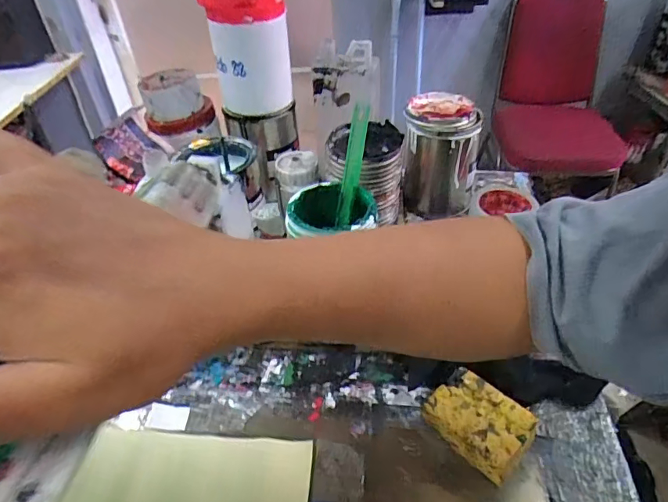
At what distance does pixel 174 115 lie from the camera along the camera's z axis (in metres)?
0.680

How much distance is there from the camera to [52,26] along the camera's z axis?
173.3 cm

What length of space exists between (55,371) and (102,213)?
0.212 feet

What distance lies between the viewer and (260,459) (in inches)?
18.32

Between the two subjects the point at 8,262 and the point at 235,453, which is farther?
the point at 235,453

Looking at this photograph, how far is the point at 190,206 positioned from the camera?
269 millimetres

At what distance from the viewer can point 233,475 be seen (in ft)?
1.483

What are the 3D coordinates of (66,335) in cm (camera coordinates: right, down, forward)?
(-8.5, 2.7, 15.2)

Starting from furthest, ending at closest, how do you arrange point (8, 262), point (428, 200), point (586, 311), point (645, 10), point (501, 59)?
point (501, 59), point (645, 10), point (428, 200), point (586, 311), point (8, 262)

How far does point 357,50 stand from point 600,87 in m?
1.628

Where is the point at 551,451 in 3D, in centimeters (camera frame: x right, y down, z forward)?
(21.3, 19.7, 45.8)

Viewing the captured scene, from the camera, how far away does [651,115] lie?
2.022m

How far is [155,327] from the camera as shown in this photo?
17.0cm

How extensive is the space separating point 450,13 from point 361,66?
1.366m

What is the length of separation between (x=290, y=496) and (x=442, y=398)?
172 mm

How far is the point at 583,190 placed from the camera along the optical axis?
208.5cm

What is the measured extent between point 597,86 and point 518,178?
1409 millimetres

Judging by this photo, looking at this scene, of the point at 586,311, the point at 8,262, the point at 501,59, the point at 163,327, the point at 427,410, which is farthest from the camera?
the point at 501,59

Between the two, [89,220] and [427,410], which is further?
[427,410]

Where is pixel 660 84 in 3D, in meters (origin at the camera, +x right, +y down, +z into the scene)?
(1.185, -0.606, 1.709)

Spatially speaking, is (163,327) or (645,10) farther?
(645,10)

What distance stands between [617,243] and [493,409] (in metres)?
0.253

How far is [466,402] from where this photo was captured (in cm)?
46.8
